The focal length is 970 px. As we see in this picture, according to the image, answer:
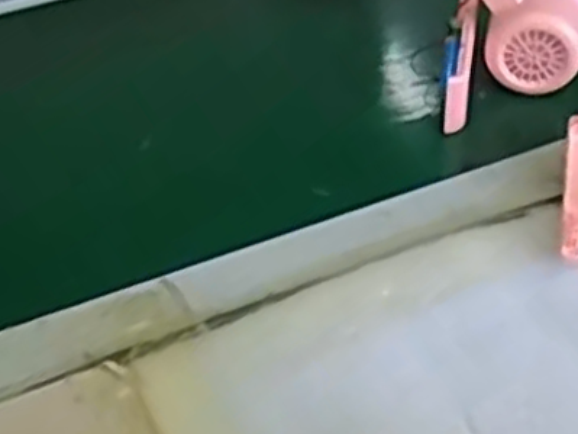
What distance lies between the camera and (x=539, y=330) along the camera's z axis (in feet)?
1.501

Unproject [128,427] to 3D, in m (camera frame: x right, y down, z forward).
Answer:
(-0.071, 0.093, 0.432)

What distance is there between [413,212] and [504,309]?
0.276 ft

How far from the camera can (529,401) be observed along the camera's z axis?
17.02 inches

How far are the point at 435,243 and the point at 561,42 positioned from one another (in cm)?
16.3

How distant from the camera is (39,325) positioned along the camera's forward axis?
0.483 metres

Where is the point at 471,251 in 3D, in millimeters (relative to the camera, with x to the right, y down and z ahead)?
(94, 18, 497)

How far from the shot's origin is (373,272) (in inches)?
19.44

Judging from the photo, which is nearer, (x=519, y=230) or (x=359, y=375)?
(x=359, y=375)

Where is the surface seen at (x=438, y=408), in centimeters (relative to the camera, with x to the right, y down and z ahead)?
(6.6, 8.5, 42.9)

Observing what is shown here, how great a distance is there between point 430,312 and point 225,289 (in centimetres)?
10.5

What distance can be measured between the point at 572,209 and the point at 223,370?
0.199m

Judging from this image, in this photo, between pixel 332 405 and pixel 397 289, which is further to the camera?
pixel 397 289

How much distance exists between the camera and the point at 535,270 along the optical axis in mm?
482

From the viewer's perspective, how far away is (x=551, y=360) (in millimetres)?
446

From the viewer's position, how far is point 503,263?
0.488 meters

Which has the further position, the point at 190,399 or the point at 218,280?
the point at 218,280

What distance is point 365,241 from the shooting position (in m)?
0.513

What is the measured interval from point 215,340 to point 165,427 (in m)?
0.051

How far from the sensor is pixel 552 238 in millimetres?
495

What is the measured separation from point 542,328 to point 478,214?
8.4 cm
